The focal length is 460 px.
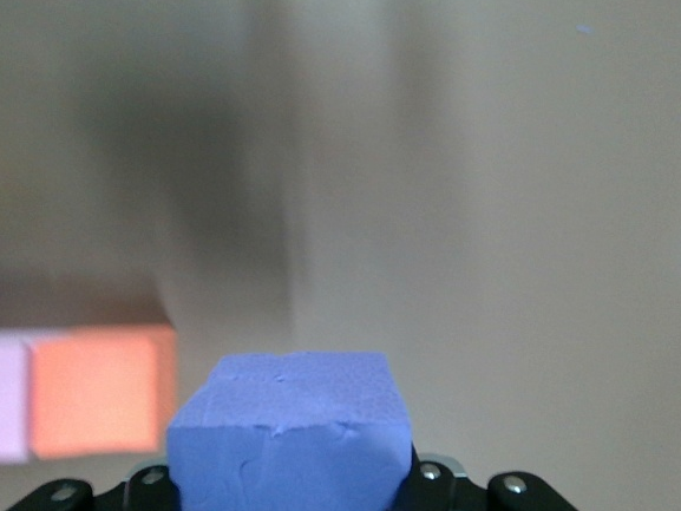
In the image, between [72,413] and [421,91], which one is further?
[421,91]

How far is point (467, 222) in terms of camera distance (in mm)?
344

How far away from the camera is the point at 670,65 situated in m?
0.376

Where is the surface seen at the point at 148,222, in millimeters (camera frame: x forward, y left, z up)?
(309, 131, 22)

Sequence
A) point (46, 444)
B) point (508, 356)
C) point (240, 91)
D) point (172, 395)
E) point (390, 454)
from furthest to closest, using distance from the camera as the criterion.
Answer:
1. point (508, 356)
2. point (240, 91)
3. point (172, 395)
4. point (46, 444)
5. point (390, 454)

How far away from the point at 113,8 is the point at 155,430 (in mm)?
280

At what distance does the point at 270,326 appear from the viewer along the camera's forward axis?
0.318 meters

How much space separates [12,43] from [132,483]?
0.323m

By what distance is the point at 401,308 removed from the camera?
0.333 m

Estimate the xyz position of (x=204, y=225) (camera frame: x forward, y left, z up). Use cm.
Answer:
(31.4, 9.4, 2.0)

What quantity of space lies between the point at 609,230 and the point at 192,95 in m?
0.332

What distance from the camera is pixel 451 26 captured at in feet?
1.145

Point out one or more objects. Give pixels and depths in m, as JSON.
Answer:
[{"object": "purple block", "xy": [289, 449], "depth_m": 0.108}, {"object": "orange block", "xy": [100, 388], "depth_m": 0.241}]

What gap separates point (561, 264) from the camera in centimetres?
35.5

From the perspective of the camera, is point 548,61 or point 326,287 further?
point 548,61

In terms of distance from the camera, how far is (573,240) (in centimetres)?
35.7

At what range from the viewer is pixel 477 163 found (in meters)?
0.347

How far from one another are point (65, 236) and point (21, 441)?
0.130 metres
